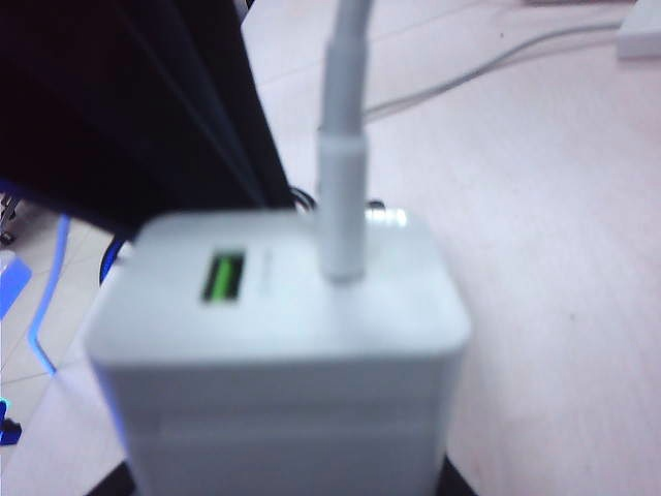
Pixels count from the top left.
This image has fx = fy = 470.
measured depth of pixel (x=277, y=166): 3.4 inches.
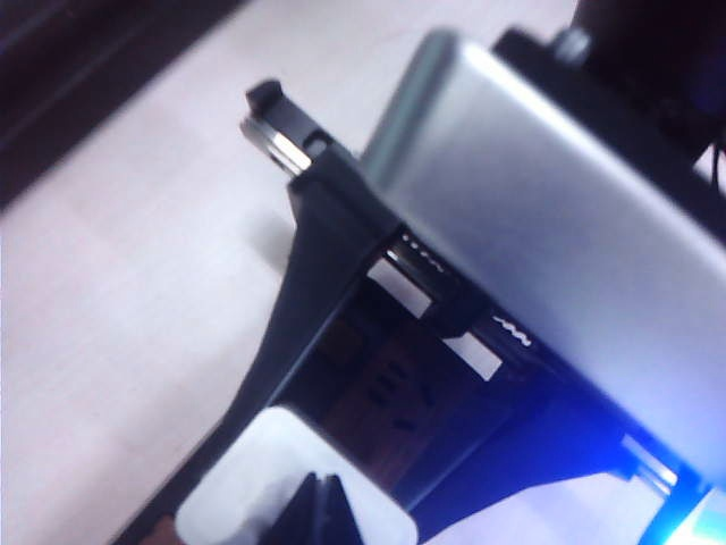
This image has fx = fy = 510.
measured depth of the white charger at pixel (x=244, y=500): 4.1 inches.
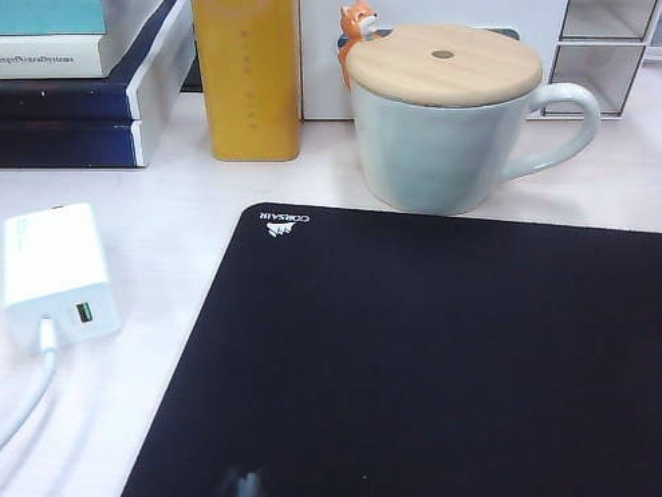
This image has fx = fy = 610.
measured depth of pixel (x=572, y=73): 16.6 inches.
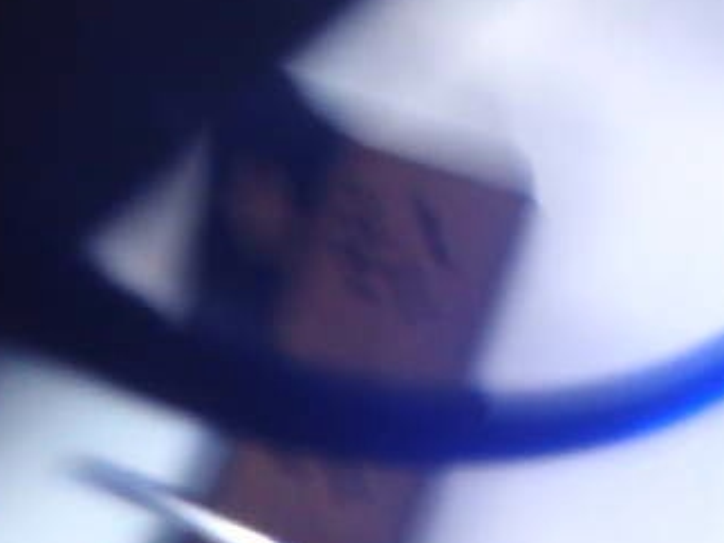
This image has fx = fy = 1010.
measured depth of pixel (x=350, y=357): 8.5 inches.
